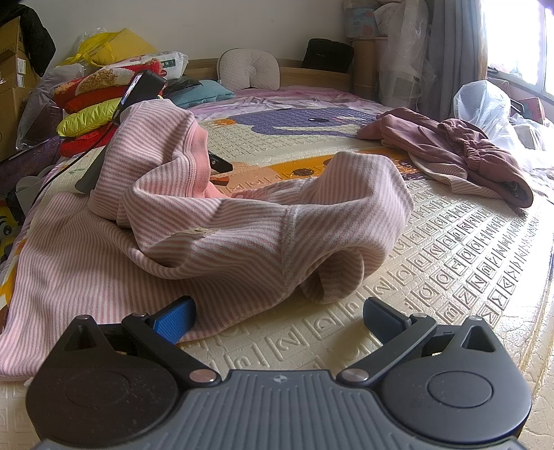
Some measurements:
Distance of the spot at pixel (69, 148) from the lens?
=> 46.1 centimeters
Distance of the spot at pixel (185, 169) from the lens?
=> 18.2 centimeters
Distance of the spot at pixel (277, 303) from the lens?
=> 15.8 centimeters
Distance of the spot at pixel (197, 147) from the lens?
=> 19.4 centimeters
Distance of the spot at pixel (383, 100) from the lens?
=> 140.2 centimeters
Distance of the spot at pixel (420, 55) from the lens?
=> 114.7 centimeters
